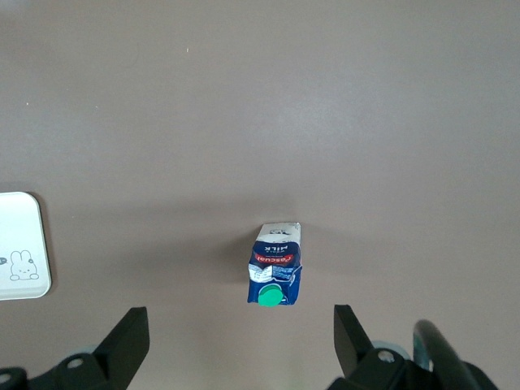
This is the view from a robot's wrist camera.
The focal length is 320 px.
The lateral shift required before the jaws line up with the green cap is 2.4 cm to the right.
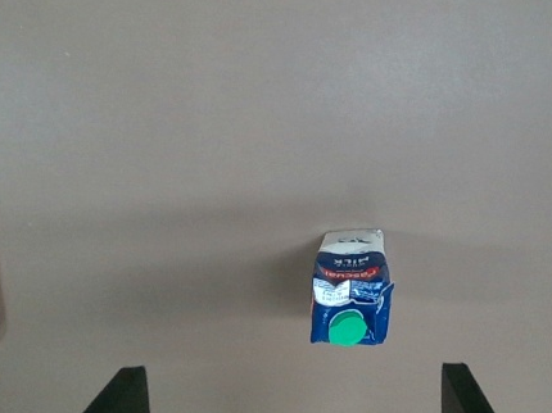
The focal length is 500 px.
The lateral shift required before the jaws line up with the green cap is 3.0 cm to the right.
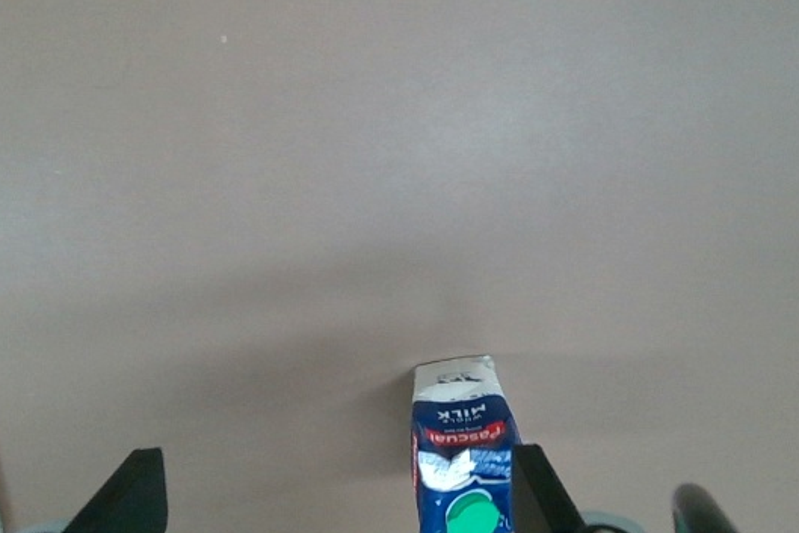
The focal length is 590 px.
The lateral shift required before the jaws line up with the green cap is 7.5 cm to the right.
